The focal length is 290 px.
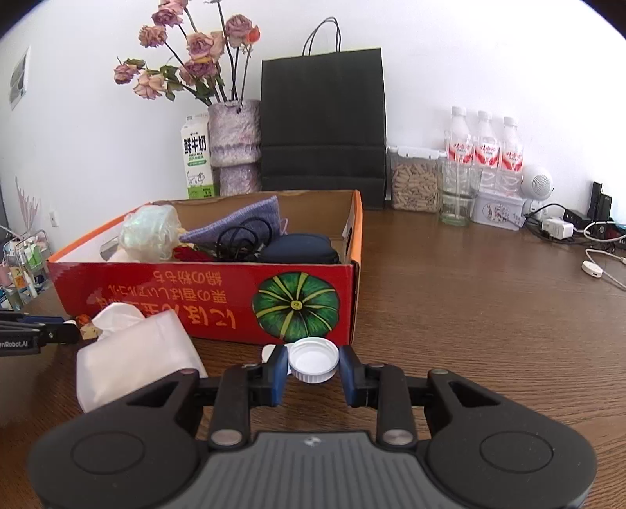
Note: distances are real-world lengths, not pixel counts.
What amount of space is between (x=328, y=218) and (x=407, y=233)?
0.432 feet

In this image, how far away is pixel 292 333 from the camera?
0.673 ft

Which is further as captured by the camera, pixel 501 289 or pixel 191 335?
pixel 501 289

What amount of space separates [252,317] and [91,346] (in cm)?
11.8

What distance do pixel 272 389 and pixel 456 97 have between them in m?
0.670

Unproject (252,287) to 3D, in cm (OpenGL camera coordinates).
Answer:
(-4.0, -0.3, -18.8)

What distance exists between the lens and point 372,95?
1.444 feet

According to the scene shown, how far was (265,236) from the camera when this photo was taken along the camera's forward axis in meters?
0.272

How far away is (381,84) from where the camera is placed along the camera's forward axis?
0.423m

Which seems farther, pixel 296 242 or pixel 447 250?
pixel 447 250

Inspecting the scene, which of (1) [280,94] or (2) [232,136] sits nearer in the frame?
(1) [280,94]

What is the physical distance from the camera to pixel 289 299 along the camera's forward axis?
0.189 metres

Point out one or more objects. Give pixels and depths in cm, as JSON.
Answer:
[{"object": "red cardboard box", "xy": [196, 298], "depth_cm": 20.0}, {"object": "tissue pack", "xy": [137, 356], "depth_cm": 13.8}]

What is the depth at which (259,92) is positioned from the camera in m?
0.584

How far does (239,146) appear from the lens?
559 mm

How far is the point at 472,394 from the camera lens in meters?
0.073

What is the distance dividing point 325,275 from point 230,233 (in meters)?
0.123

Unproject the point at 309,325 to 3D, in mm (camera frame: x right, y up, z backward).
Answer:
(-3, -29, -198)
